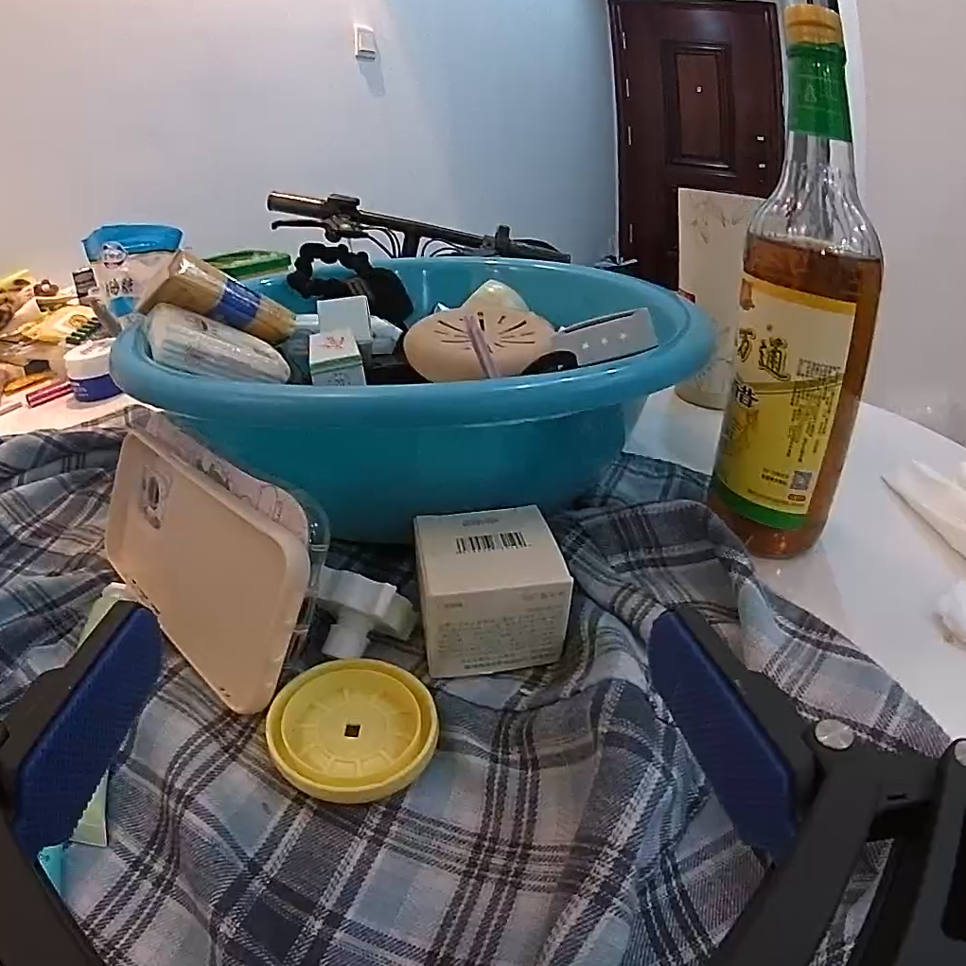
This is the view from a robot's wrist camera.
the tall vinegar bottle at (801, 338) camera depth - 7.9 in
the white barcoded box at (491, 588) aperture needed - 2.1 in
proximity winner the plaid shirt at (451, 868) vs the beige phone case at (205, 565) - the plaid shirt
